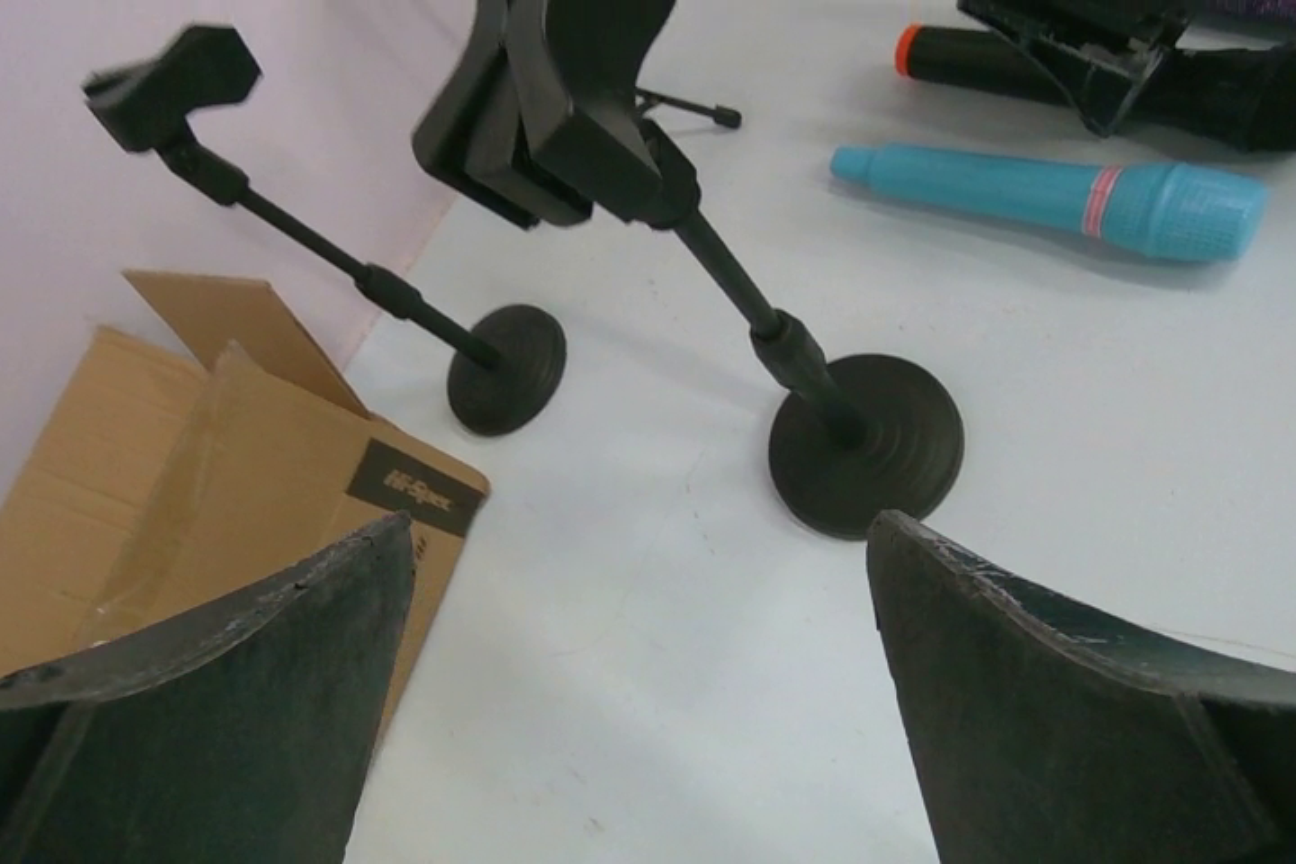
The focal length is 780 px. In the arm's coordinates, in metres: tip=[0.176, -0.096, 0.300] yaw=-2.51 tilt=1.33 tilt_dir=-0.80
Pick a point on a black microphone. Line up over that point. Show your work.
Black microphone: pixel (1248, 90)
Where the gripper would land: (942, 680)
Error right in the image ≈ 0.190 m
Error up in the image ≈ 0.258 m
Image right, in the arm's axes = (cos(yaw), sin(yaw)) = (cos(-2.51), sin(-2.51)) = (-0.807, -0.590)
Image up, in the arm's axes = (-sin(yaw), cos(yaw)) = (0.590, -0.807)
Move = error right × image right + error up × image up = 0.190 × (-0.807, -0.590) + 0.258 × (0.590, -0.807) = (-0.001, -0.320) m
New position = tip + move = (0.176, -0.096) + (-0.001, -0.320) = (0.175, -0.416) m
Length of the move = √((-0.001)² + (-0.320)²) = 0.320 m
Lined up already (within 0.02 m)? 0.320 ≥ 0.02, so no
